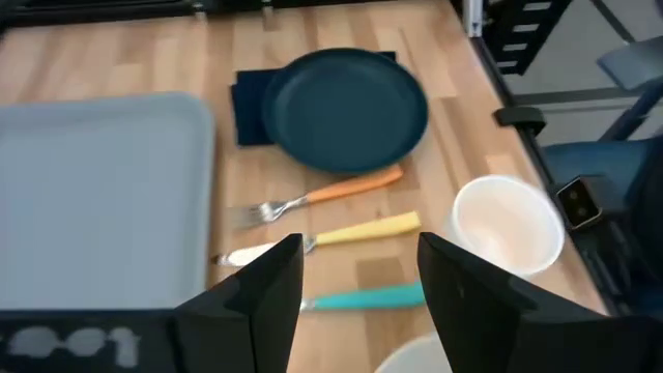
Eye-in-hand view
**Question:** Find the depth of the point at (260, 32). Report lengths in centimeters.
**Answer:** 52.7 cm

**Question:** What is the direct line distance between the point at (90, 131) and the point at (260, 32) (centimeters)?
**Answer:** 28.0 cm

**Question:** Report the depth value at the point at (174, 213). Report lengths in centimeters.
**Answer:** 36.6 cm

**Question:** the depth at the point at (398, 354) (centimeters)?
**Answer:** 23.3 cm

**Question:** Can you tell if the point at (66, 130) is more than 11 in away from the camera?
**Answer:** Yes

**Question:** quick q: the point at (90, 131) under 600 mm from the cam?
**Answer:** Yes

